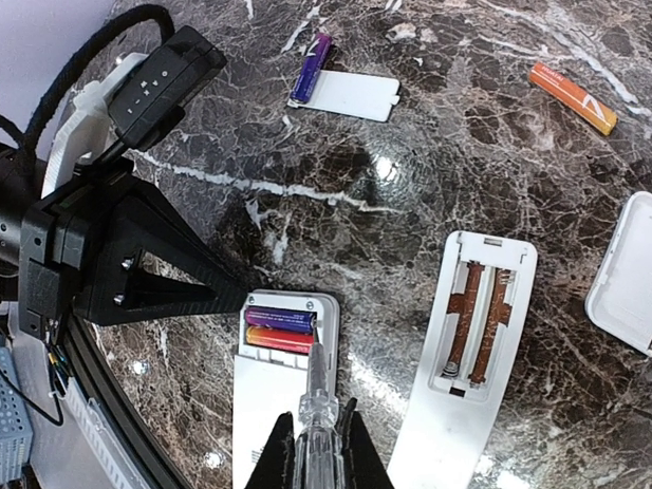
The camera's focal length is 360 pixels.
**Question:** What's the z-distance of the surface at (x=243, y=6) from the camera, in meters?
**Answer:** 0.232

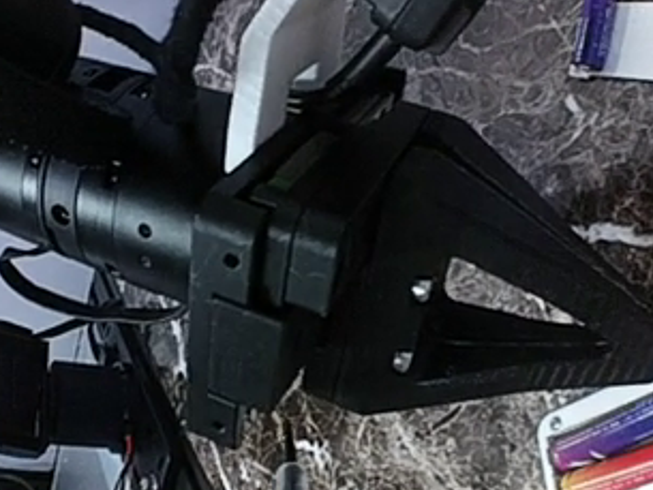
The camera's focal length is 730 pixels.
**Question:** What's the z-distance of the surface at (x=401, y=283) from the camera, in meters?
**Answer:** 0.158

